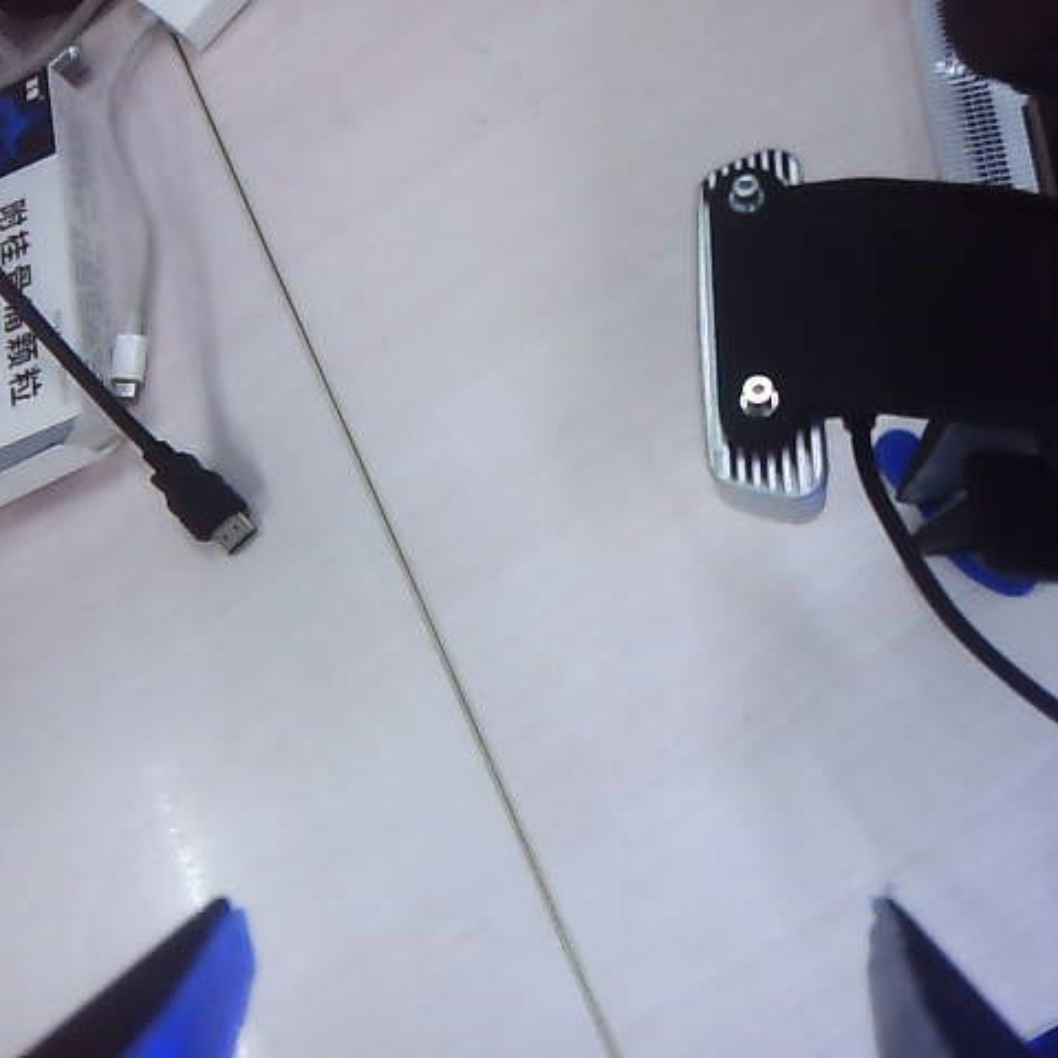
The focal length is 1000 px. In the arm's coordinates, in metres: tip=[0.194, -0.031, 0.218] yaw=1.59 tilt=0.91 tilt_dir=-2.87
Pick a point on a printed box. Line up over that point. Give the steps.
Printed box: pixel (1, 331)
Spot straight below the gripper: (825, 923)
Error right in the picture ≈ -0.301 m
Error up in the picture ≈ 0.204 m
Picture right, in the arm's axes = (cos(yaw), sin(yaw)) = (cos(1.59), sin(1.59)) = (-0.019, 1.000)
Picture up, in the arm's axes = (-sin(yaw), cos(yaw)) = (-1.000, -0.019)
Move = error right × picture right + error up × picture up = -0.301 × (-0.019, 1.000) + 0.204 × (-1.000, -0.019) = (-0.198, -0.305) m
Target = tip + move = (0.194, -0.031) + (-0.198, -0.305) = (-0.004, -0.336) m
Length of the move = √((-0.198)² + (-0.305)²) = 0.364 m
Lined up to begin with (within 0.02 m)? 0.364 ≥ 0.02, so no
